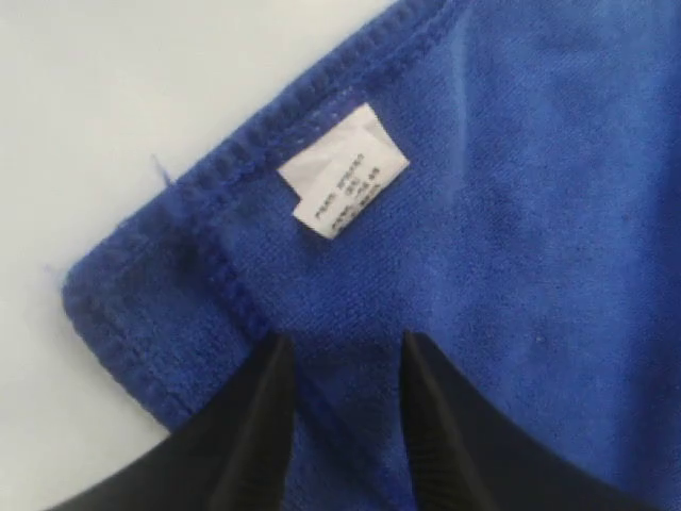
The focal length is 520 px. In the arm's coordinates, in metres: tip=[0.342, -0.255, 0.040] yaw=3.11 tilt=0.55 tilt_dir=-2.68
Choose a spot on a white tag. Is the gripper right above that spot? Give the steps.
White tag: at (344, 171)
Where the gripper would land: (341, 368)
Gap right in the picture ≈ 0.001 m
Gap up in the picture ≈ 0.045 m
Picture right, in the arm's axes = (cos(yaw), sin(yaw)) = (cos(3.11), sin(3.11)) = (-1.000, 0.032)
Picture up, in the arm's axes = (-sin(yaw), cos(yaw)) = (-0.032, -1.000)
Move = gap right × picture right + gap up × picture up = 0.001 × (-1.000, 0.032) + 0.045 × (-0.032, -1.000) = (-0.002, -0.045) m
New position = tip + move = (0.342, -0.255) + (-0.002, -0.045) = (0.340, -0.300) m
Distance to move = √((-0.002)² + (-0.045)²) = 0.045 m
Lined up (within 0.02 m)? 0.045 ≥ 0.02, so no
